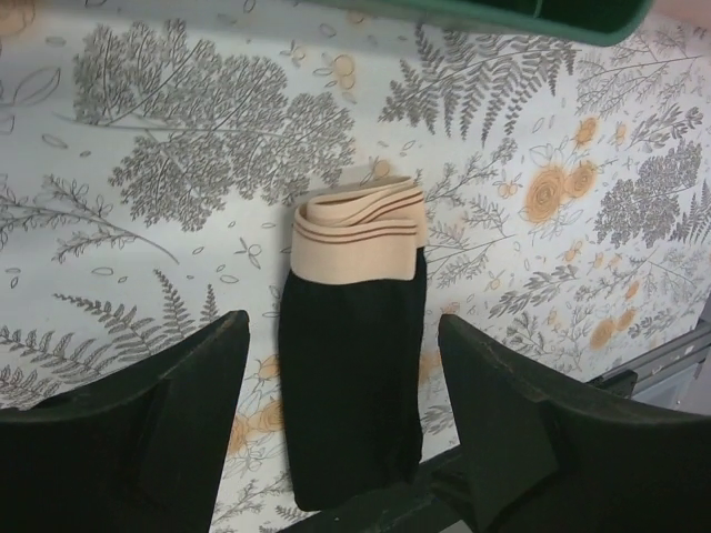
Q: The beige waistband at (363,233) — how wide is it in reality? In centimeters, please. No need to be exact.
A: 5 cm
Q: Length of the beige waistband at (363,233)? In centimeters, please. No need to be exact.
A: 7 cm
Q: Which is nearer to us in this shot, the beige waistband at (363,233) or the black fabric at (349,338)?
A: the beige waistband
